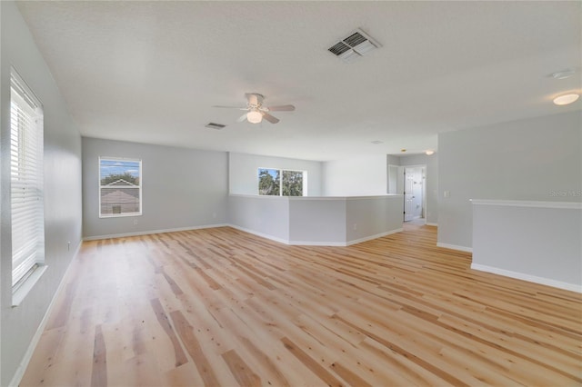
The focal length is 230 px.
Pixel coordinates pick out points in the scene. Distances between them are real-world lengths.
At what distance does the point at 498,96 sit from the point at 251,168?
6.62 meters

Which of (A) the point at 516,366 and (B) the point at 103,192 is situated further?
(B) the point at 103,192

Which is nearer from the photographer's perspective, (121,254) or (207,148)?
(121,254)

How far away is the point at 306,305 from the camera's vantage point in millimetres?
2500

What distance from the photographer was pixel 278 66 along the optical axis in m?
2.34

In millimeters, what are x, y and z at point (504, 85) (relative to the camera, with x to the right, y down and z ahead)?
(2543, -1285, 2770)

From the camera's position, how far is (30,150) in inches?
82.5

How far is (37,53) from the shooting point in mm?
2020

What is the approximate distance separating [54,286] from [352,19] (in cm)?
391

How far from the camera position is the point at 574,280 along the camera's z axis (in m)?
2.86

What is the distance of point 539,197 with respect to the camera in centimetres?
391

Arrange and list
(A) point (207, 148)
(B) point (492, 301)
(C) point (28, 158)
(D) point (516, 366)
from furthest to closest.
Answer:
(A) point (207, 148)
(B) point (492, 301)
(C) point (28, 158)
(D) point (516, 366)

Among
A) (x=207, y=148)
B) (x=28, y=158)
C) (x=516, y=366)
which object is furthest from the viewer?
(x=207, y=148)

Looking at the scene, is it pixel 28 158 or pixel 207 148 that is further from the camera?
pixel 207 148

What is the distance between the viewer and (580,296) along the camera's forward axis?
8.91 ft

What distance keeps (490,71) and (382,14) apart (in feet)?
5.39

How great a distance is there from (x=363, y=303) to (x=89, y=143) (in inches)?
267

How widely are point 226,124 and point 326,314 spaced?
12.0 feet

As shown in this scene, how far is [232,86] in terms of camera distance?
110 inches

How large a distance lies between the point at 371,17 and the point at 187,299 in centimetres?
317

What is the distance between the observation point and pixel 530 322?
2.17m

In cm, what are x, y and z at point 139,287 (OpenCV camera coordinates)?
(-192, 119, 294)

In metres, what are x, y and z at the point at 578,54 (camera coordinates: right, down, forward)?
(2.65, -1.28, 2.14)
